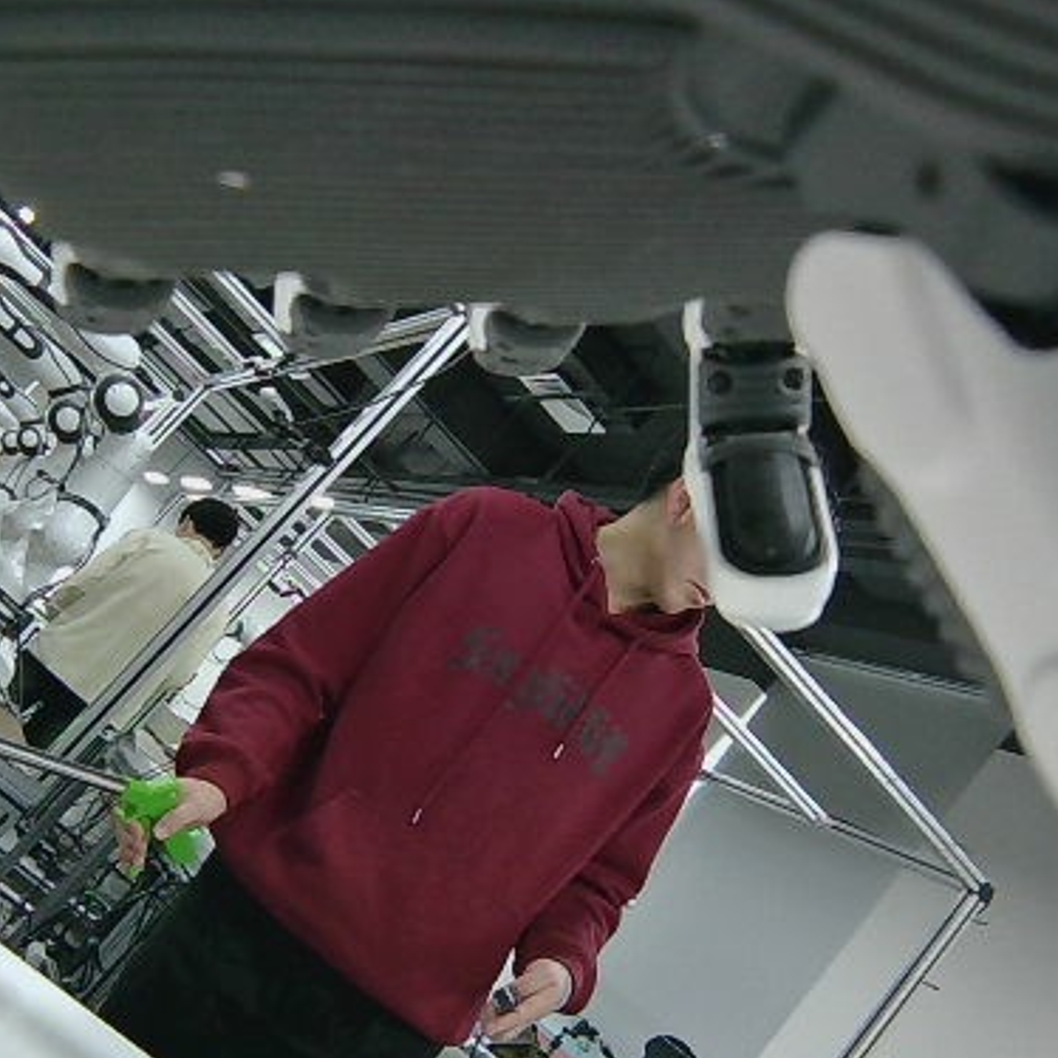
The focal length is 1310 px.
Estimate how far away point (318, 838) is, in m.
1.538
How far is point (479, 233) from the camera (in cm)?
11.5
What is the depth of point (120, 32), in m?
0.085
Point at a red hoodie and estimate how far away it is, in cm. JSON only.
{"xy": [454, 753], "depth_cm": 154.9}
